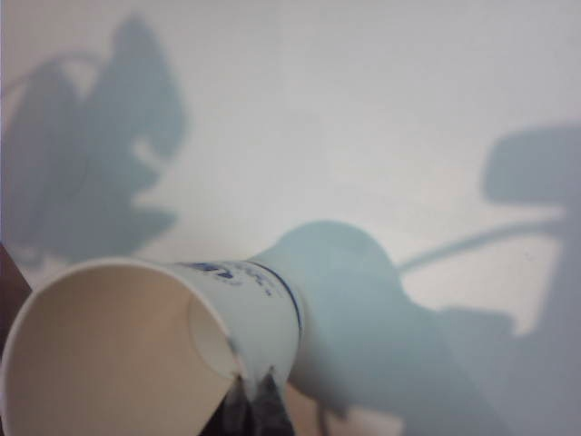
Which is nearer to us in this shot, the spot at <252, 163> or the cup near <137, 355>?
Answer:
the cup near <137, 355>
